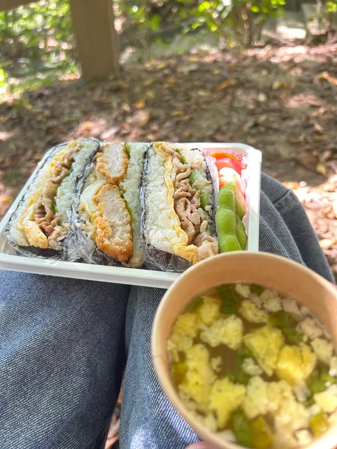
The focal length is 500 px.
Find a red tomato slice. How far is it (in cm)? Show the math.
Pixel: (224, 155)
Edge pixels: (210, 154), (237, 159)
Apparent span = √((237 − 210)² + (159 − 154)²) = 27 px
Real span ≈ 2.4 cm
Distance = focal length × real span ÷ apparent span = 500 × 2.4 ÷ 27 = 44.4 cm
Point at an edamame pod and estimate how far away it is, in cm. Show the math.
Pixel: (229, 221)
Edge pixels: (226, 184), (232, 250)
Apparent span = √((232 − 226)² + (250 − 184)²) = 66 px
Real span ≈ 4.9 cm
Distance = focal length × real span ÷ apparent span = 500 × 4.9 ÷ 66 = 37.1 cm
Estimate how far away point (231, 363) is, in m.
0.271
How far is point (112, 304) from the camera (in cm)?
39.0
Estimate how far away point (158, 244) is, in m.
0.358
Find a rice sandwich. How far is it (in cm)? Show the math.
Pixel: (177, 208)
Edge pixels: (172, 144), (181, 269)
Apparent span = √((181 − 172)² + (269 − 144)²) = 125 px
Real span ≈ 9.7 cm
Distance = focal length × real span ÷ apparent span = 500 × 9.7 ÷ 125 = 38.8 cm
